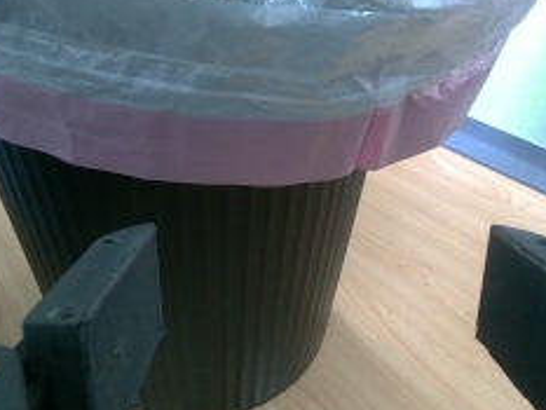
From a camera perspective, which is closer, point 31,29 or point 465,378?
point 31,29

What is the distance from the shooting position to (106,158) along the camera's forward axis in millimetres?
171

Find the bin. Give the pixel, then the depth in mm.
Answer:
(212,277), 239 mm

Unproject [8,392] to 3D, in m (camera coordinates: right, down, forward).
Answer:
(-0.032, 0.022, 0.059)

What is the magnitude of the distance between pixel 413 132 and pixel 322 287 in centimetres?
12.8

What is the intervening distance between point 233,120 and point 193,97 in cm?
1.4

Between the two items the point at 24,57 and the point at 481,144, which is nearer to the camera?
the point at 24,57

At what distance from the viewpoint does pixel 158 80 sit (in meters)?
0.155

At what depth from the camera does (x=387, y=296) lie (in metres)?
0.409

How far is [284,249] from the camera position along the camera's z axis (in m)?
0.246

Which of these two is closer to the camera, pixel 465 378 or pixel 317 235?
pixel 317 235

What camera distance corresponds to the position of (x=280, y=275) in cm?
25.5

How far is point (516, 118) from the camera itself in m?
1.806

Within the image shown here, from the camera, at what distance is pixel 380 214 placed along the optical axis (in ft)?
1.648

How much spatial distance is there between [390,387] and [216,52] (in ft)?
0.882

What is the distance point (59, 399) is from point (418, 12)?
0.144 meters

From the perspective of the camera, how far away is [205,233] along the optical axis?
0.222 metres

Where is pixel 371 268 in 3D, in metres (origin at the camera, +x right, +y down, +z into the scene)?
(0.084, 0.054, 0.435)
